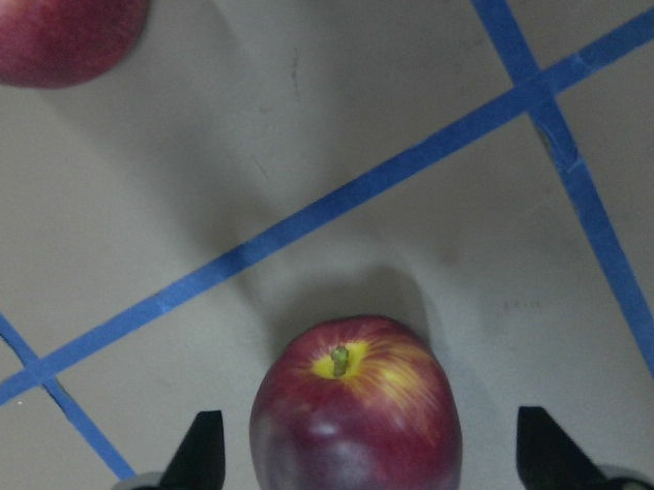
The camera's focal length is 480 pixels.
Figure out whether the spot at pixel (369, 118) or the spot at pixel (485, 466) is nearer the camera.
the spot at pixel (369, 118)
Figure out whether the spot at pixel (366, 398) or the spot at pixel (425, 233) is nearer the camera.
the spot at pixel (366, 398)
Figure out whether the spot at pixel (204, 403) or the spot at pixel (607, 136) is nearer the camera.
the spot at pixel (607, 136)
